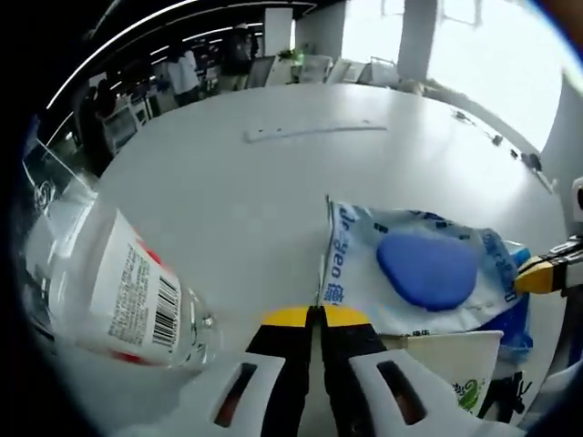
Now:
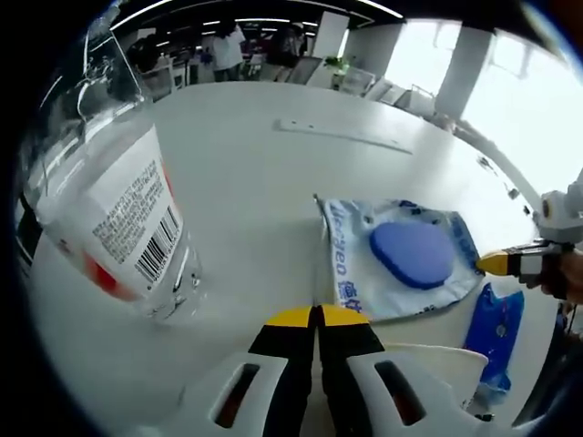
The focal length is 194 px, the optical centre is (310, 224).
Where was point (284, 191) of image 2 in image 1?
[269, 207]
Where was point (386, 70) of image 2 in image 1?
[341, 49]
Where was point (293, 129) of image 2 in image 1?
[263, 138]
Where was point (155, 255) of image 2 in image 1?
[165, 324]
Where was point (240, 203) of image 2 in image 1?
[230, 231]
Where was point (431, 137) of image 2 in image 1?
[401, 105]
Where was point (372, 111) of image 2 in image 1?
[337, 95]
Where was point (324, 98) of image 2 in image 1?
[287, 95]
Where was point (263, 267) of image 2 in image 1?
[268, 290]
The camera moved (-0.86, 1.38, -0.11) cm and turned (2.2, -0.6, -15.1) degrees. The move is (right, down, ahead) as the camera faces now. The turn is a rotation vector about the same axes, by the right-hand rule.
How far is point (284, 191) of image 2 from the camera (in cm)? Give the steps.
Same point in image 1: (269, 207)
Lens distortion: small
With the camera's turn undone = (269, 207) rotated by (-2.2, 0.6, 15.1) degrees = (276, 205)
Disparity in y = 205 - 191 = 14 px
Pixels from centre = 205 - 224 = -19 px
Depth = (focal length × move down - pixels from centre × move ahead) / disparity = (194 × 1.38 - (-19) × (-0.11)) / 14 = (267.72 - 2.09) / 14 = 265.63 / 14 = 19.0 cm
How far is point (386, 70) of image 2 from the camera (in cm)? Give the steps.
Same point in image 1: (341, 49)
Lens distortion: too large to triangulate
Estimated depth ≈ 292.5 cm
